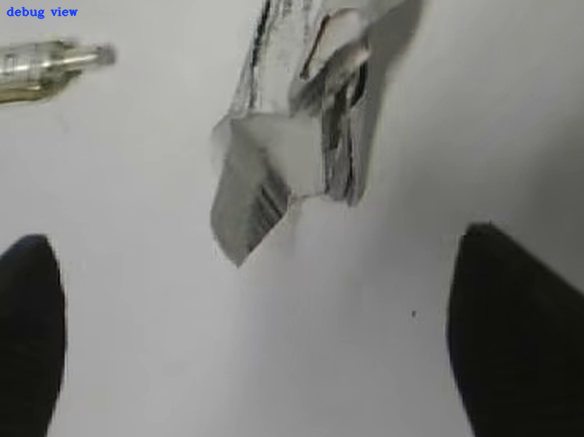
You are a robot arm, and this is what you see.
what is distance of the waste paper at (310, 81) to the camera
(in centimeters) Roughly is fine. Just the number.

17

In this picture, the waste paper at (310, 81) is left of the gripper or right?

right

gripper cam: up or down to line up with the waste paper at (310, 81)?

up

